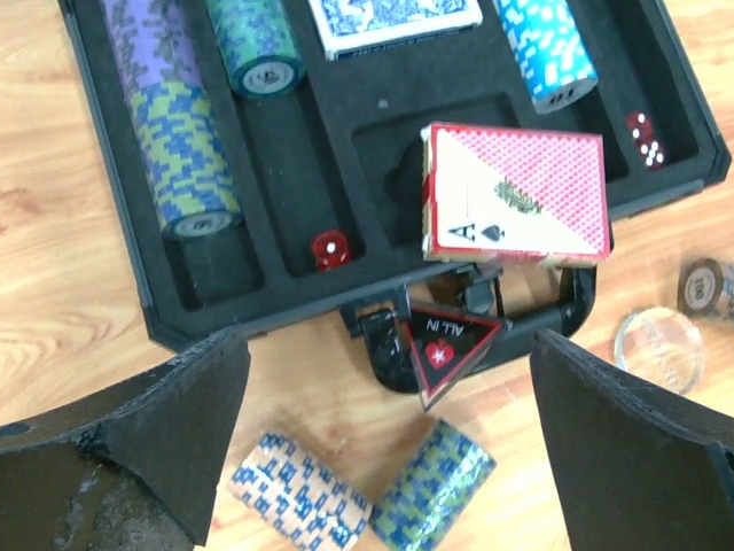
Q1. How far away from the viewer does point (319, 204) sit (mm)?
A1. around 273 mm

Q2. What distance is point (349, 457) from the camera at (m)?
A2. around 0.283 m

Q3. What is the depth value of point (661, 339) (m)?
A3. around 0.306 m

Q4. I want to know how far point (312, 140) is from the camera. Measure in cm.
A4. around 27.7 cm

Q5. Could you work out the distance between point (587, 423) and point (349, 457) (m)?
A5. around 0.200 m

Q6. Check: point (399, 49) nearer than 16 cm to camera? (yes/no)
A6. no

